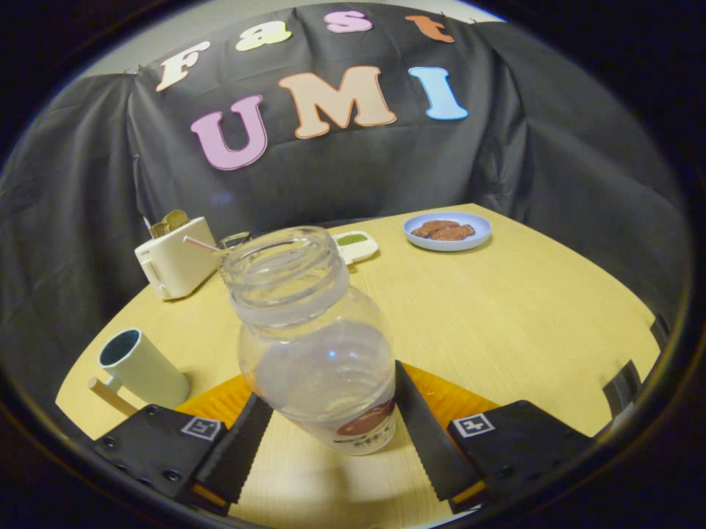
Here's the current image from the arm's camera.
Operator: Tell me the depth offset from the orange ribbed coaster at (446, 400) to the wooden table at (511, 308). (in inches) Answer in JSON.
Robot: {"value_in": 6.7}
Operator: Are the camera and the spot at (518, 192) separated by more than 60 inches? Answer in JSON.
Robot: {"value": false}
Operator: How far does the spot at (295, 388) lie from the point of view of this shot in inches? Answer in JSON.
Robot: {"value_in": 3.0}
Operator: Please compare the spot at (512, 366) and the spot at (413, 148) and say which is nearer to the camera. Answer in JSON.
Robot: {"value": "spot at (512, 366)"}
